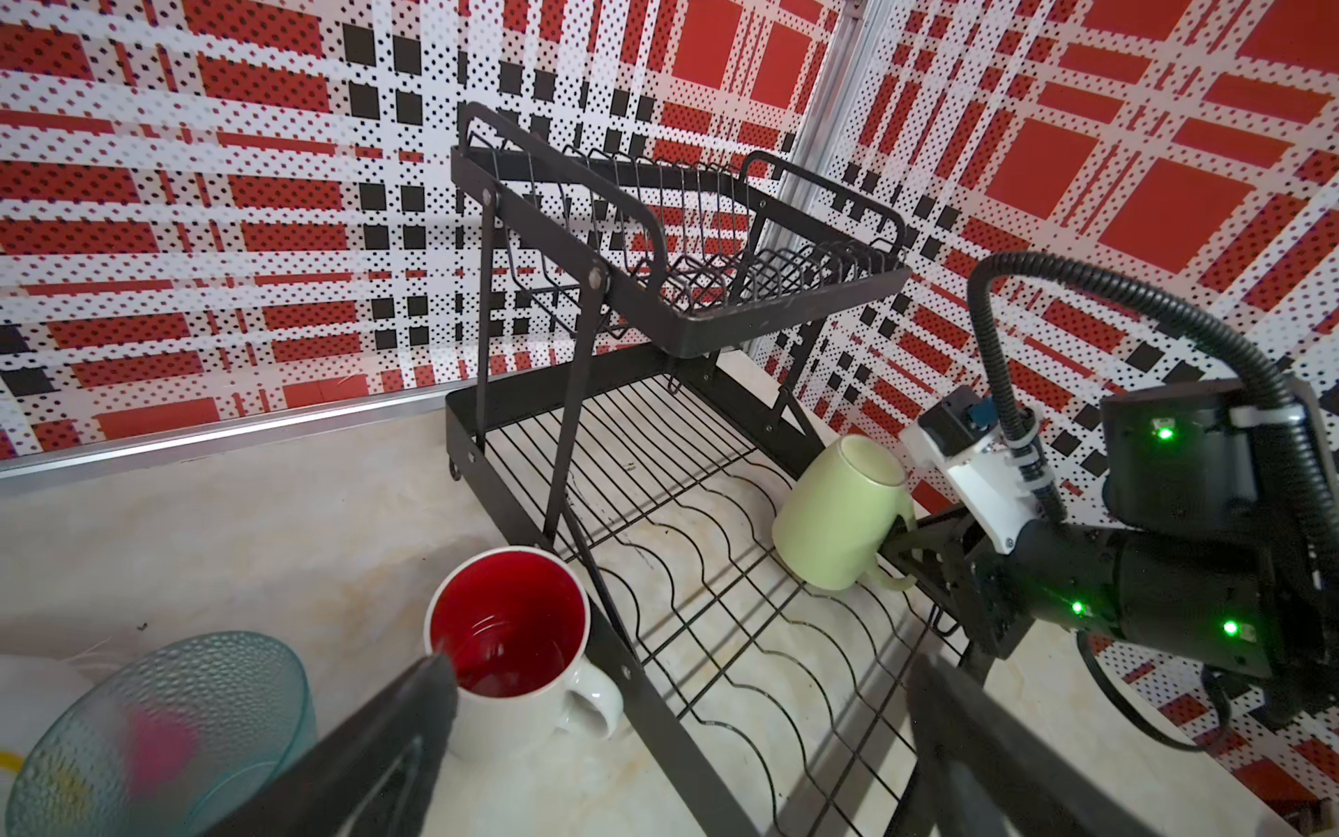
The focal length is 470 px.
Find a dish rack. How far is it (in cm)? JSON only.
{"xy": [625, 460], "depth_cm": 47.8}
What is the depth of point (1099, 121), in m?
0.433
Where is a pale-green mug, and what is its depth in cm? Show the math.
Position in the image: (848, 501)
Edge pixels: (779, 512), (914, 512)
Size in the image = 914 - 779 = 135 px
True size ≈ 10.5 cm
Depth = focal length · true size / size in the image = 470 · 10.5 / 135 = 36.6 cm
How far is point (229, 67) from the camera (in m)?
0.303
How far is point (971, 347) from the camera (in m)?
0.552
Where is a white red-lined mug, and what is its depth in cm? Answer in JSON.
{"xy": [509, 608], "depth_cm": 30.1}
